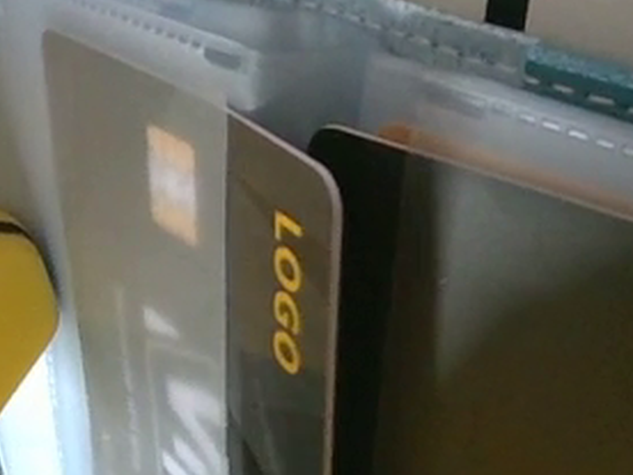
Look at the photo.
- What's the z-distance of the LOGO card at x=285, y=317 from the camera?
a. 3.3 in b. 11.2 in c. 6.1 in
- a
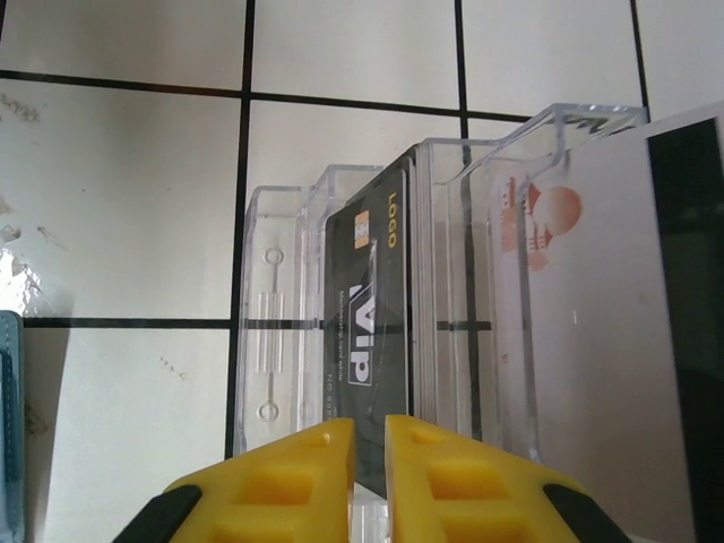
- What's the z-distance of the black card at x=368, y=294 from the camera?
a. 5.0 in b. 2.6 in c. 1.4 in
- a
